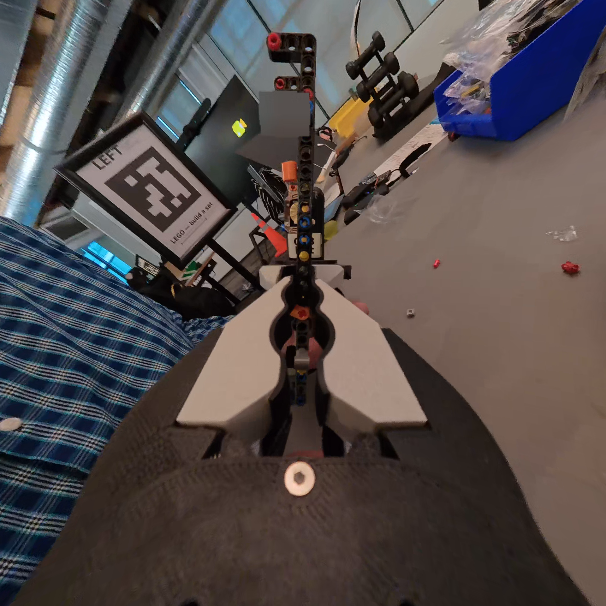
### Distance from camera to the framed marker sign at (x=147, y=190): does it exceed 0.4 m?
Yep.

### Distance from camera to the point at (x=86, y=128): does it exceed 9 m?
Nope.

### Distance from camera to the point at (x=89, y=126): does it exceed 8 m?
Nope.

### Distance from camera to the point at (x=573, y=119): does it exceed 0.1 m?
Yep.

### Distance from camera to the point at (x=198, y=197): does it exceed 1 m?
Nope.

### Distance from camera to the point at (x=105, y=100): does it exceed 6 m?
Nope.

